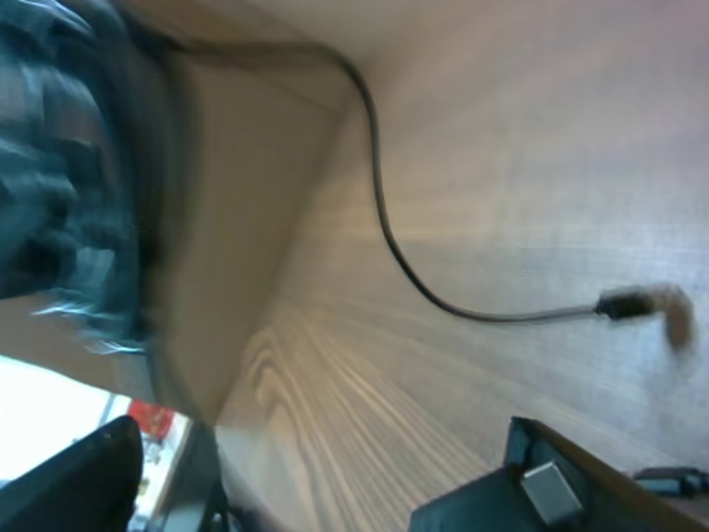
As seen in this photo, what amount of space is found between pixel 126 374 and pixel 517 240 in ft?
2.680

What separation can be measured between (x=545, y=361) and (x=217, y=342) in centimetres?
77.8

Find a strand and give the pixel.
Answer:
[455,309]

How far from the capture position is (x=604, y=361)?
22.3 centimetres

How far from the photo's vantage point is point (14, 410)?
2.205 metres

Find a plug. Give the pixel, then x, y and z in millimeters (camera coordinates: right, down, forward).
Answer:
(624,308), at (123, 19, 225)

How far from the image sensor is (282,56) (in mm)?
924

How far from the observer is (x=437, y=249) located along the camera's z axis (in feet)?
1.310

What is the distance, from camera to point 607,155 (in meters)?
0.269

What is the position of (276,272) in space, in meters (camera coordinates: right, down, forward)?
(-0.153, 0.013, 0.937)

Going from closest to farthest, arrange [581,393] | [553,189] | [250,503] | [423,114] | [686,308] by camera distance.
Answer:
[686,308] < [581,393] < [553,189] < [423,114] < [250,503]

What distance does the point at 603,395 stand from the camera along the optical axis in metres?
0.218

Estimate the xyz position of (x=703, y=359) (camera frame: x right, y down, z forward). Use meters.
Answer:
(0.132, 0.035, 0.186)

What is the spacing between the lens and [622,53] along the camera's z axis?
11.27 inches

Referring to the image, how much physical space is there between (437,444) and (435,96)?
0.368 meters

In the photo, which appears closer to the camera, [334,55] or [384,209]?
[384,209]

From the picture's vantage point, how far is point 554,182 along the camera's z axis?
0.299m

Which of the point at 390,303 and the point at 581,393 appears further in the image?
the point at 390,303

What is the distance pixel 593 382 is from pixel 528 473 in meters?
0.157
